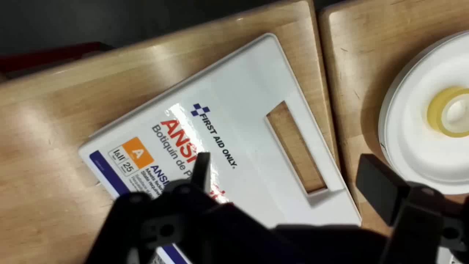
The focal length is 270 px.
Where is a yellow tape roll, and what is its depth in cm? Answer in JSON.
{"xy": [448, 111], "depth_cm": 25.1}
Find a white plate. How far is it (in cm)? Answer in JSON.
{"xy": [427, 155], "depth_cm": 25.7}
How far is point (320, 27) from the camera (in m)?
0.243
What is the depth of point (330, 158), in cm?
26.8
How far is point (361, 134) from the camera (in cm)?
27.2
